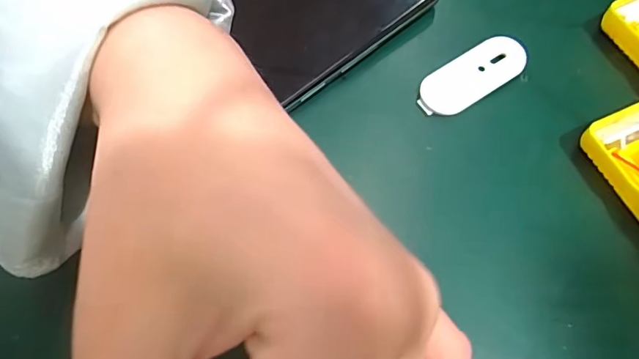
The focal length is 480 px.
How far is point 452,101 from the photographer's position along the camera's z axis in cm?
19.3

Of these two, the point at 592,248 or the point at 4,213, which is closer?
the point at 4,213

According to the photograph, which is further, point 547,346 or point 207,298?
point 547,346

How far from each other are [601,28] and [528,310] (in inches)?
4.96

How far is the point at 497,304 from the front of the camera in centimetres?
16.9

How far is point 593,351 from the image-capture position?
0.527ft

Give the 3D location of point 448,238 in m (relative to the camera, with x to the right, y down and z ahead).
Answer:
(0.048, 0.022, 0.179)

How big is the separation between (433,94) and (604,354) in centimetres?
11.0

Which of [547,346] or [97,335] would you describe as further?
[547,346]

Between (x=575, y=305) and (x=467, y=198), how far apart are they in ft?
0.168

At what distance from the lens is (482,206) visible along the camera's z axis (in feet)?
0.592

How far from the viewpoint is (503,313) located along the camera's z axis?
6.62 inches

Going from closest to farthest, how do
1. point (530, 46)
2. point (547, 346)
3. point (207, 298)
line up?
point (207, 298) → point (547, 346) → point (530, 46)

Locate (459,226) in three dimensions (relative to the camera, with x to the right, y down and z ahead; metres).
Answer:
(0.052, 0.018, 0.180)

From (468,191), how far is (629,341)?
72 millimetres

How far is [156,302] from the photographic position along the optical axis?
8.3 cm

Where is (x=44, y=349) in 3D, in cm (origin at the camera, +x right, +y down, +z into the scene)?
(-9.2, 5.7, 16.0)

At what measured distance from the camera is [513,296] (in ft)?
0.555

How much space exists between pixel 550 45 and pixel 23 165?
0.203m

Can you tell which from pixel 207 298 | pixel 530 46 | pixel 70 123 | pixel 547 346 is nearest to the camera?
pixel 207 298

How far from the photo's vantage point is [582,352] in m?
0.161

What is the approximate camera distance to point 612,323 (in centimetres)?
16.3

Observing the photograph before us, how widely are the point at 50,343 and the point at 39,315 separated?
0.035 feet
